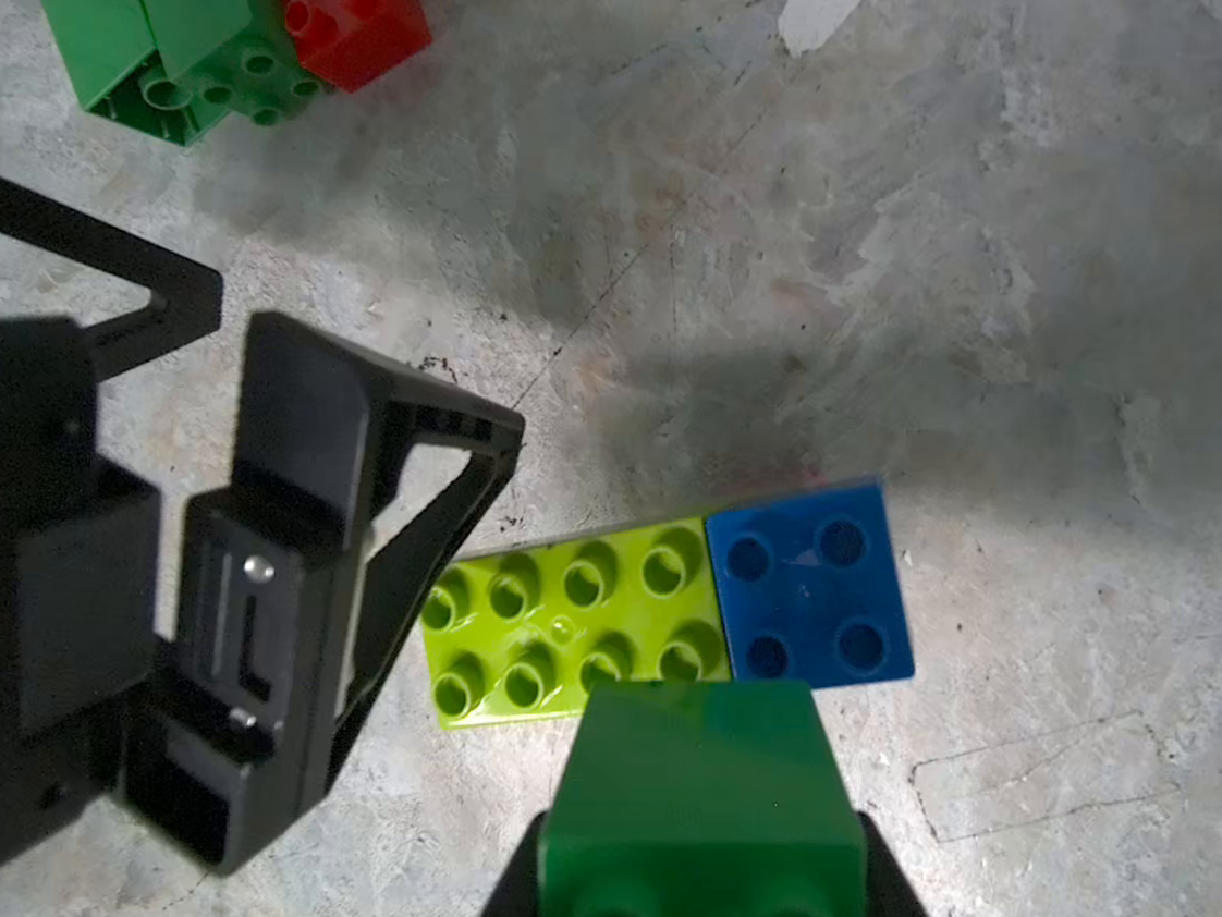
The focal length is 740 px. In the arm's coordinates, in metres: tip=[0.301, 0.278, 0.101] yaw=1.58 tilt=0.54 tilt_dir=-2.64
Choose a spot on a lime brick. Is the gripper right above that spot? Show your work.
Lime brick: at (571, 621)
Where the gripper would land: (690, 854)
Error right in the picture: about -0.036 m
Error up in the picture: about 0.016 m
Picture right, in the arm's axes = (cos(yaw), sin(yaw)) = (cos(1.58), sin(1.58)) = (-0.009, 1.000)
Picture up, in the arm's axes = (-sin(yaw), cos(yaw)) = (-1.000, -0.009)
Move = error right * picture right + error up * picture up = -0.036 * (-0.009, 1.000) + 0.016 * (-1.000, -0.009) = (-0.016, -0.036) m
New position = tip + move = (0.301, 0.278) + (-0.016, -0.036) = (0.285, 0.242) m
Distance to move = sqrt((-0.016)^2 + (-0.036)^2) = 0.039 m
Lined up (within 0.02 m)? 0.039 >= 0.02, so no
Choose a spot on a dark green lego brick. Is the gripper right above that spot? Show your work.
Dark green lego brick: at (695, 808)
Where the gripper would land: (690, 854)
Error right in the picture: about 0.005 m
Error up in the picture: about 0.014 m
Picture right, in the arm's axes = (cos(yaw), sin(yaw)) = (cos(1.58), sin(1.58)) = (-0.009, 1.000)
Picture up, in the arm's axes = (-sin(yaw), cos(yaw)) = (-1.000, -0.009)
Move = error right * picture right + error up * picture up = 0.005 * (-0.009, 1.000) + 0.014 * (-1.000, -0.009) = (-0.014, 0.005) m
New position = tip + move = (0.301, 0.278) + (-0.014, 0.005) = (0.287, 0.283) m
Distance to move = sqrt((-0.014)^2 + 0.005^2) = 0.015 m
Lined up (within 0.02 m)? 0.015 < 0.02, so yes
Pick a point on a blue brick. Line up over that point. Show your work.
Blue brick: at (808, 586)
Where the gripper would land: (690, 854)
Error right in the picture: about 0.010 m
Error up in the picture: about 0.026 m
Picture right, in the arm's axes = (cos(yaw), sin(yaw)) = (cos(1.58), sin(1.58)) = (-0.009, 1.000)
Picture up, in the arm's axes = (-sin(yaw), cos(yaw)) = (-1.000, -0.009)
Move = error right * picture right + error up * picture up = 0.010 * (-0.009, 1.000) + 0.026 * (-1.000, -0.009) = (-0.026, 0.010) m
New position = tip + move = (0.301, 0.278) + (-0.026, 0.010) = (0.275, 0.288) m
Distance to move = sqrt((-0.026)^2 + 0.010^2) = 0.028 m
Lined up already (within 0.02 m)? 0.028 >= 0.02, so no
